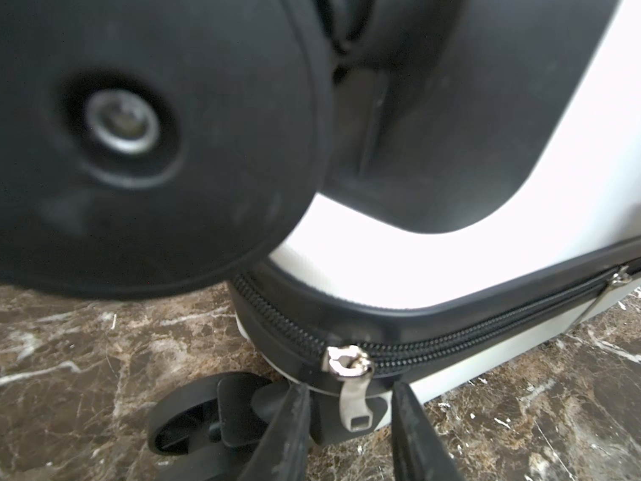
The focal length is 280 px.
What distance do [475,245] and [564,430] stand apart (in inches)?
8.26

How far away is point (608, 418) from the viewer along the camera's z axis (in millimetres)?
190

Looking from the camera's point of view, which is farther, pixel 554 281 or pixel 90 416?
pixel 90 416

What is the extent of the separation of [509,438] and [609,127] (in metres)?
0.198

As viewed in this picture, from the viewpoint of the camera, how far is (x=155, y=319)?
23.1cm

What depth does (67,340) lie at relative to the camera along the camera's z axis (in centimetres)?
21.6

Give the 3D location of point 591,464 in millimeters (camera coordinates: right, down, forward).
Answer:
(178, 138, 169)

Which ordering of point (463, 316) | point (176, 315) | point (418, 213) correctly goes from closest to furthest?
point (418, 213)
point (463, 316)
point (176, 315)

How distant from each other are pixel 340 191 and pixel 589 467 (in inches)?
9.85

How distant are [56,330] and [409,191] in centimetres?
26.9

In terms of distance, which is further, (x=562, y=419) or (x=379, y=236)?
(x=562, y=419)

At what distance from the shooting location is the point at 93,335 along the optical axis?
0.220m

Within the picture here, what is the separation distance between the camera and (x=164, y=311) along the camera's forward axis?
236 millimetres

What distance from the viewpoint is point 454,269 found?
7.6cm

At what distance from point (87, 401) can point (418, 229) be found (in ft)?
0.739

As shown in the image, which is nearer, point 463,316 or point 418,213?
point 418,213

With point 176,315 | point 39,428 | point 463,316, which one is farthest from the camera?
point 176,315

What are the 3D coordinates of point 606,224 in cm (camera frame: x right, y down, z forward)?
(10.5, -0.6, 9.3)

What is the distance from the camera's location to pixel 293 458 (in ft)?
0.223

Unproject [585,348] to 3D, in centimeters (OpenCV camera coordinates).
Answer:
(23.6, 9.0, 23.0)

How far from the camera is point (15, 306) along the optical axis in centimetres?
23.4

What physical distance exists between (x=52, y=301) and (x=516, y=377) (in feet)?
1.188

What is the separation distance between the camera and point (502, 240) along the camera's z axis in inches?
2.99
